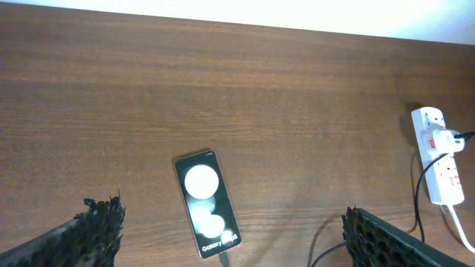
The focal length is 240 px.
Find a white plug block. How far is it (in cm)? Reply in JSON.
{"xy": [438, 143], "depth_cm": 47.2}
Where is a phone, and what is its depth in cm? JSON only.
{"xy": [202, 184], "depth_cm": 40.7}
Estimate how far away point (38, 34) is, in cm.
41.8
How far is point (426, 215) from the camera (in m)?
0.490
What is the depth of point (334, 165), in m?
0.474
